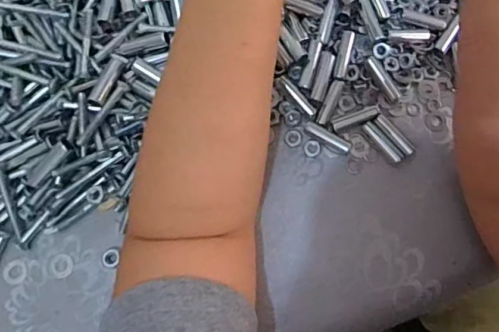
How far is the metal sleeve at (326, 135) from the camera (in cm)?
35.9
